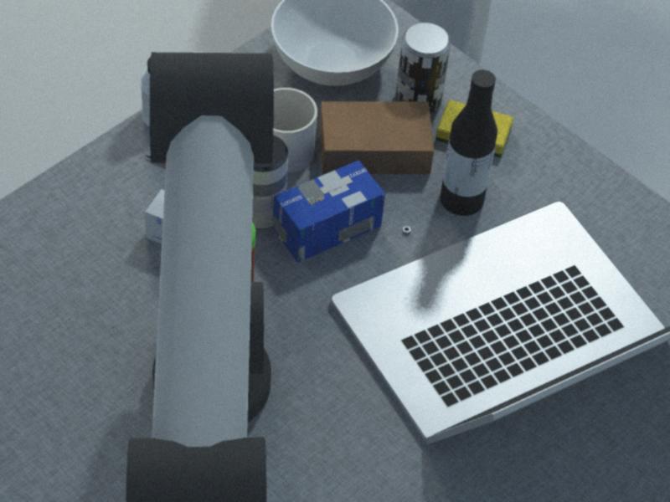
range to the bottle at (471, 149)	2.1 metres
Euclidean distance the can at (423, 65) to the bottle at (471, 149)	0.2 metres
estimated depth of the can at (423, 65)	2.3 metres
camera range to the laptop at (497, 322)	2.1 metres
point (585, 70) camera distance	3.4 metres
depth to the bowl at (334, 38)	2.4 metres
